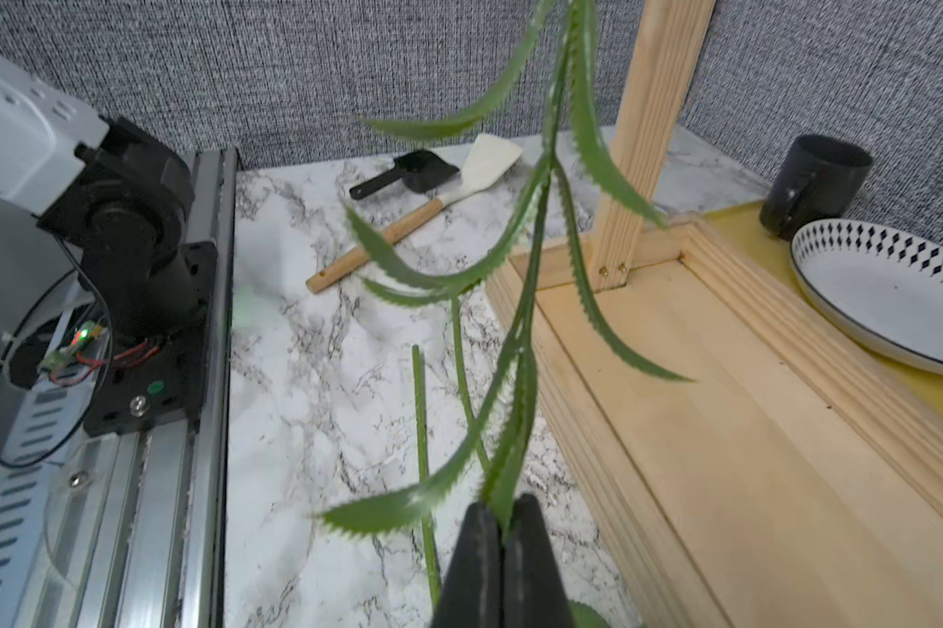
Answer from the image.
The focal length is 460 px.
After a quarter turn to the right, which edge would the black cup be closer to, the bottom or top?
bottom

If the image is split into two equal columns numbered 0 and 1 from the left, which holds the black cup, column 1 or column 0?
column 1

